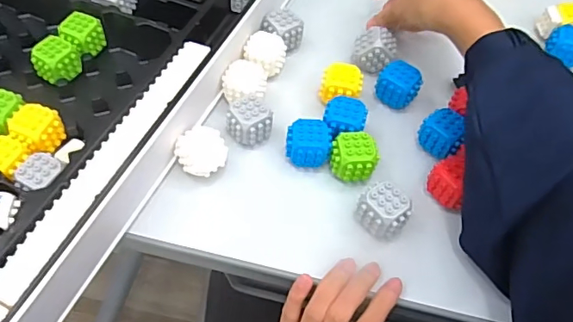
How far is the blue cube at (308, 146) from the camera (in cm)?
42.9
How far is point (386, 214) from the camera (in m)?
0.378
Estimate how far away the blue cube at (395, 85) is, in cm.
47.2
